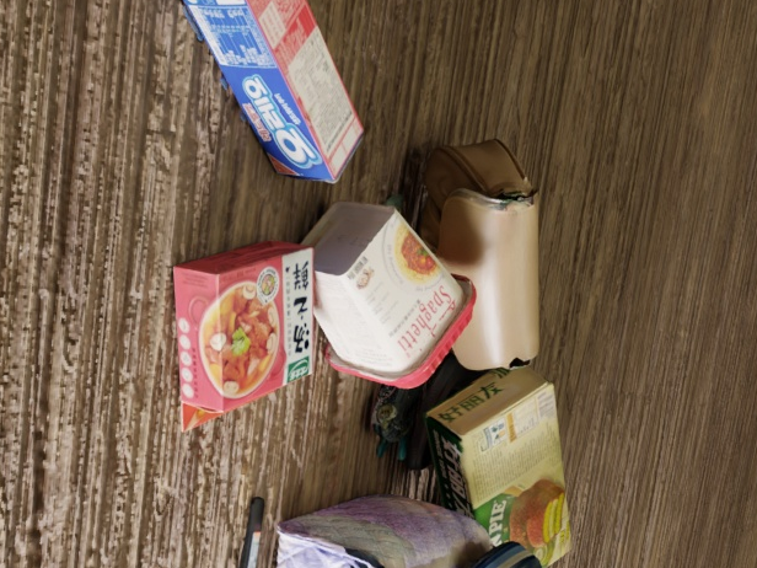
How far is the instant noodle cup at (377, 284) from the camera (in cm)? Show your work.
Edge pixels: (388, 205), (388, 384)
True size ~ 14.5 cm
Size in pixels = 384 - 205 = 179 px
Focal length ~ 1130 px
Depth = focal length * true size / size in pixels = 1130 * 14.5 / 179 = 91.5 cm
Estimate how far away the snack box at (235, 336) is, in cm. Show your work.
Edge pixels: (311, 249), (181, 429)
True size ~ 16.5 cm
Size in pixels = sqrt((311 - 181)**2 + (429 - 249)**2) = 222 px
Depth = focal length * true size / size in pixels = 1130 * 16.5 / 222 = 84.0 cm
